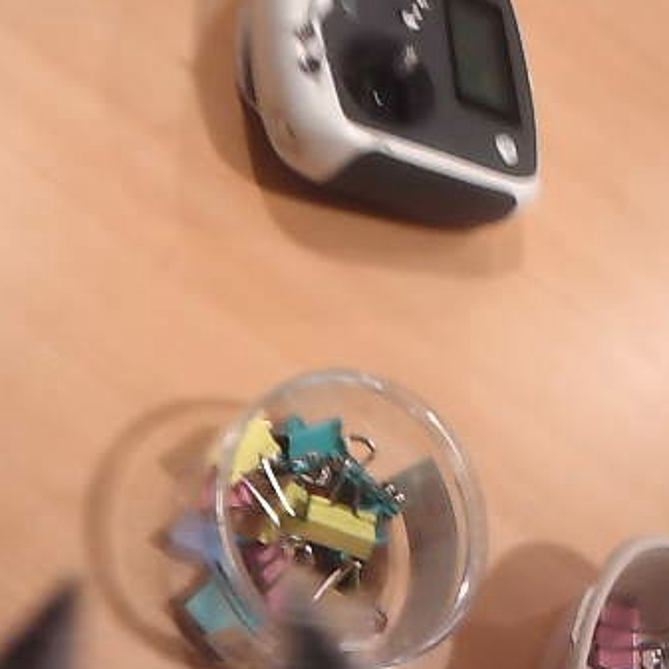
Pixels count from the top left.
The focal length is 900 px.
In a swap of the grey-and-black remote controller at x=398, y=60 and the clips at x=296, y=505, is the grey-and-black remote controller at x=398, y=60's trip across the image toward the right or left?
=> Left
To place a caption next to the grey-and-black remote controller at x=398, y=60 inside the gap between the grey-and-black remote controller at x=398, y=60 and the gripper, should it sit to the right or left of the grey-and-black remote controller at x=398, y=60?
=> Left
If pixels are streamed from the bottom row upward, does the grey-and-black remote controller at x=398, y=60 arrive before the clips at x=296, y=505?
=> No
